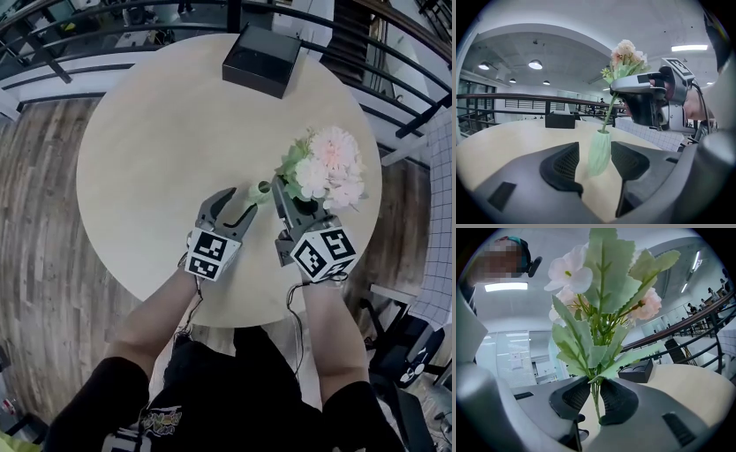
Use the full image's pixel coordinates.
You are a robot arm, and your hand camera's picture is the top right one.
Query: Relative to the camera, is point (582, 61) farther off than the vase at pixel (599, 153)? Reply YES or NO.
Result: YES.
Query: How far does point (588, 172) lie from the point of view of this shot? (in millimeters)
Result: Looks like 144 millimeters.
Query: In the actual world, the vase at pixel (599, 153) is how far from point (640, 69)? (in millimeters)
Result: My estimate is 210 millimeters.
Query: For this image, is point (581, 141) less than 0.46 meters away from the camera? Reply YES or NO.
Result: YES.
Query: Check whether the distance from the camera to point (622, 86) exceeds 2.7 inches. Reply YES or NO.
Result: YES.
